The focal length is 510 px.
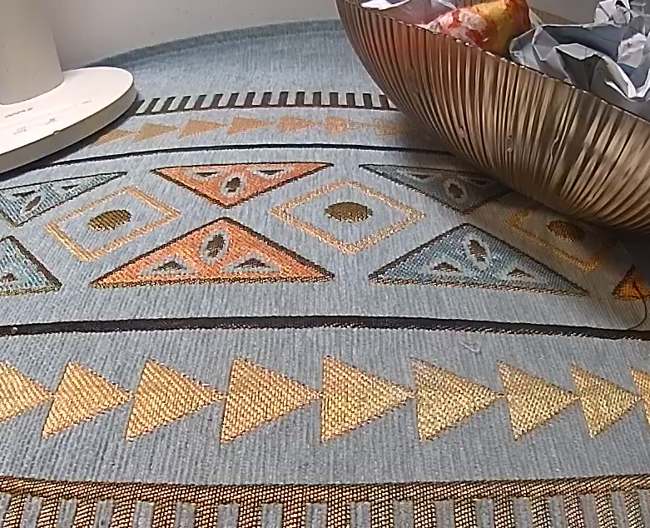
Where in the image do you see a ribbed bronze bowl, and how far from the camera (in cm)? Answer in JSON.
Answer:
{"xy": [572, 147], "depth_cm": 17.8}

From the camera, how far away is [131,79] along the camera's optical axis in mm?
339

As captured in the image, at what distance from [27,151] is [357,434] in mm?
253

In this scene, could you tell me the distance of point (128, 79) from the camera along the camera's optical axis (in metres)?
0.341

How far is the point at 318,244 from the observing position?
21.2 centimetres

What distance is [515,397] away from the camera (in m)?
0.156

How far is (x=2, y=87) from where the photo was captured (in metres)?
0.317

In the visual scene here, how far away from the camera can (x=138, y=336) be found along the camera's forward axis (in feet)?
0.559

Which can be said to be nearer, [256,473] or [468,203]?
[256,473]

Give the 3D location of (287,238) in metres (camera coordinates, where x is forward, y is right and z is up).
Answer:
(0.215, -0.015, 0.011)

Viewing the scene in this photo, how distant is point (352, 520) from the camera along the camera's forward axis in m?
0.121

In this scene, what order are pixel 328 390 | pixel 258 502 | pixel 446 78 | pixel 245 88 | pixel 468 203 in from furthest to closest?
pixel 245 88
pixel 468 203
pixel 446 78
pixel 328 390
pixel 258 502

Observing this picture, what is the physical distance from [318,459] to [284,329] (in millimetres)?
52

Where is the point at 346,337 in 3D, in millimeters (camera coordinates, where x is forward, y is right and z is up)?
(173, 7, -25)

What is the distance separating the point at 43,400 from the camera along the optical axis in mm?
147

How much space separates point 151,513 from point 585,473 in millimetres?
129

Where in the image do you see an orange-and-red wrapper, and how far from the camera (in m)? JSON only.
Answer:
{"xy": [481, 17], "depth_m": 0.217}

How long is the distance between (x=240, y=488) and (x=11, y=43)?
35.0 centimetres

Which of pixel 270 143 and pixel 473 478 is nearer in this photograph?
pixel 473 478
